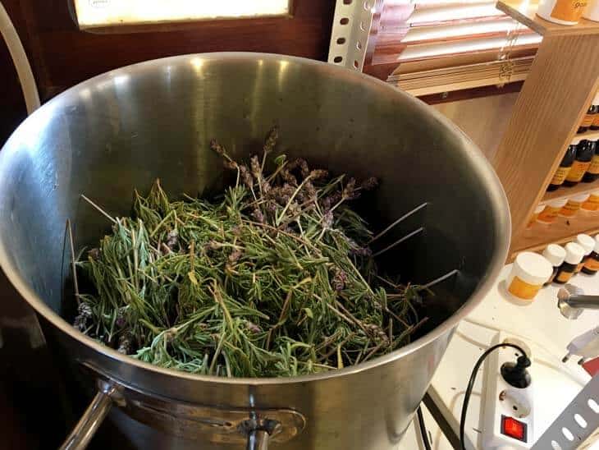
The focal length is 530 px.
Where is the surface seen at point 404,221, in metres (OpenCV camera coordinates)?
(0.15, -0.01, 0.73)

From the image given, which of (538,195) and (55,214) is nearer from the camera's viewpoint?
(55,214)

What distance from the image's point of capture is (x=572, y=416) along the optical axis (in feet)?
1.70

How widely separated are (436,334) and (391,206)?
35cm

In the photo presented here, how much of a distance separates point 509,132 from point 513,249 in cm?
24

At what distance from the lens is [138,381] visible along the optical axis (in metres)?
0.38

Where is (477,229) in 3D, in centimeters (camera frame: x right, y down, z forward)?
(20, 0, 58)

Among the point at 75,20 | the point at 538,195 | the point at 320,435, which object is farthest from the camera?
the point at 538,195

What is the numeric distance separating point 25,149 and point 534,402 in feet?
2.44

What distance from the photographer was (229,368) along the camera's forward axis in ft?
1.65

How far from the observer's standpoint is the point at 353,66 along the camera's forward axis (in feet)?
2.78

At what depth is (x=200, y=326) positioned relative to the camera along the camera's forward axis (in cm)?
55

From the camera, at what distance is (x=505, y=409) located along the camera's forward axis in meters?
0.76

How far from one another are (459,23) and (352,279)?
580 mm

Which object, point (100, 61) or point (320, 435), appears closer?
point (320, 435)

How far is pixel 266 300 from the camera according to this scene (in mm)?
596

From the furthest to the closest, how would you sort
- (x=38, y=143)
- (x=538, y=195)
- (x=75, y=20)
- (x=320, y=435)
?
(x=538, y=195) → (x=75, y=20) → (x=38, y=143) → (x=320, y=435)

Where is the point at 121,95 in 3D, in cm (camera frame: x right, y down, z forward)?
(-22, -16, 64)

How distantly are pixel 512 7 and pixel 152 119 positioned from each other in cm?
60

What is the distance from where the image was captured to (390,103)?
68 centimetres

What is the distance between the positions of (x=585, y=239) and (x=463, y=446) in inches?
21.2

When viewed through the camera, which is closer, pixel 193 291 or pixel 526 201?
pixel 193 291

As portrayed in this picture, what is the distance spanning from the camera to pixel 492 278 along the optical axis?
0.47m
